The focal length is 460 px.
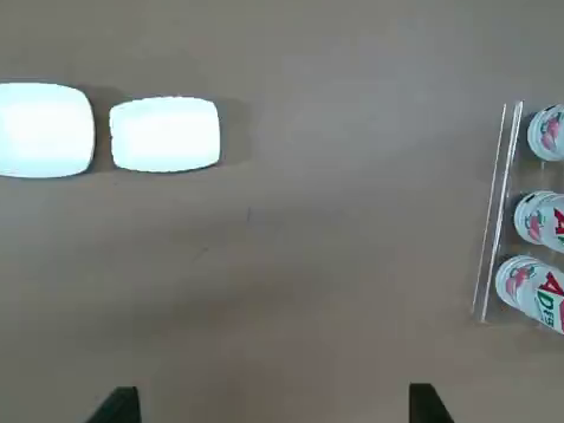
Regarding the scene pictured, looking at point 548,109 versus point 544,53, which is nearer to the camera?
point 548,109

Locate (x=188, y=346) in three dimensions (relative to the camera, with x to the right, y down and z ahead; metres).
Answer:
(-0.128, 0.186, 0.628)

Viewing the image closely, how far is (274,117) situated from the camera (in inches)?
23.33

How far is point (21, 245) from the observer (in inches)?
24.59

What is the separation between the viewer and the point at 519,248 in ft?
1.938

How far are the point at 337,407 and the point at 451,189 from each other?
0.337m

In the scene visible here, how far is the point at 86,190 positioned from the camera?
0.615 m

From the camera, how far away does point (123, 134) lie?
56.0 centimetres

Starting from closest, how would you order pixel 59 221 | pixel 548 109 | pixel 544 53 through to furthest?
pixel 548 109 < pixel 544 53 < pixel 59 221

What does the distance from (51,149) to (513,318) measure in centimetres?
64.0

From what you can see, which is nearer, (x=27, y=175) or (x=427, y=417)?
(x=427, y=417)

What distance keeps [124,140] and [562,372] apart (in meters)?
0.658

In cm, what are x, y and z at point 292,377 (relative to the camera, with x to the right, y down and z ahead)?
(1.5, 23.0, 62.6)

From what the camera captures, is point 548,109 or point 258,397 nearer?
point 548,109

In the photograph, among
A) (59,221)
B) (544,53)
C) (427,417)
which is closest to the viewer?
(427,417)

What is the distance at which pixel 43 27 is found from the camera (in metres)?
0.596

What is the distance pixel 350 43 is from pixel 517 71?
0.215 metres

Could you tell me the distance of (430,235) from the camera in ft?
1.960

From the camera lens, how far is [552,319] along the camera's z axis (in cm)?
44.9

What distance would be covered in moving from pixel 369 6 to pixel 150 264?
0.435 m

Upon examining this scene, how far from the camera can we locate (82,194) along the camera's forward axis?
61.6cm

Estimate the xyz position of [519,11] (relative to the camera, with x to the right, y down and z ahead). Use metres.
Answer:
(0.297, -0.251, 0.563)

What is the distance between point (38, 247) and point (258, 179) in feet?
1.015
